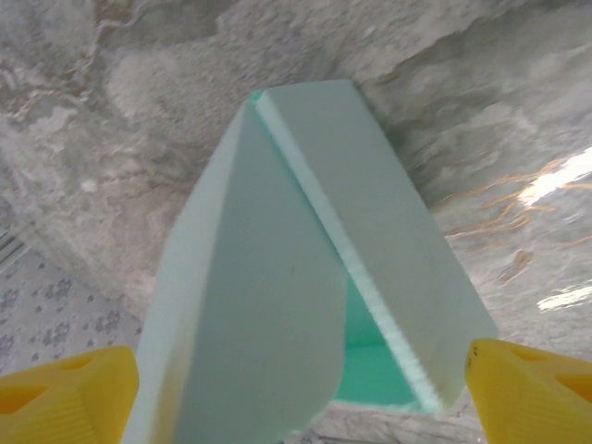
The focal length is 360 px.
Prompt: How far would I have to move to get from the spot at pixel x=559, y=318 to the spot at pixel x=565, y=129 in a straight line?
Options: 4.0 inches | 8.9 inches | 2.7 inches | 5.9 inches
Response: 4.0 inches

Prompt: distance the spot at pixel x=183, y=418 and the spot at pixel x=491, y=128
Options: 2.6 inches | 1.4 inches | 4.7 inches
Response: 4.7 inches

Prompt: Compute the depth of the spot at pixel x=559, y=318 in camera coordinates.
Options: 10.4 inches | 6.5 inches | 4.0 inches
Response: 6.5 inches

